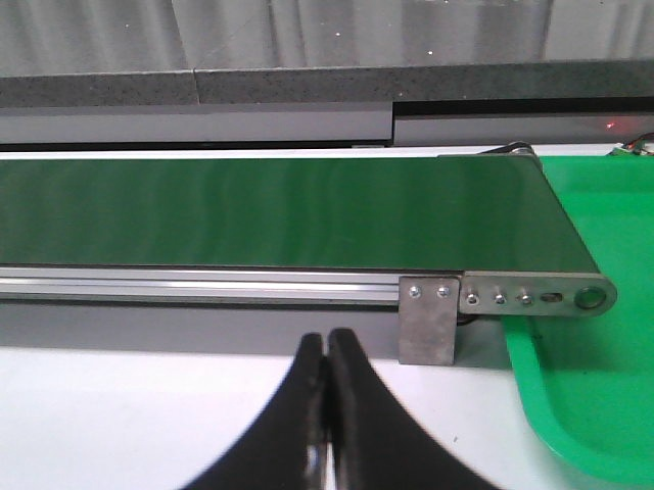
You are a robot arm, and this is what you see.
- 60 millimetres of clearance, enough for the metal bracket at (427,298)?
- yes
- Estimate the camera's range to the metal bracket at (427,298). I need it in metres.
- 0.29 metres
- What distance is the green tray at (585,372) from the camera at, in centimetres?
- 30 centimetres
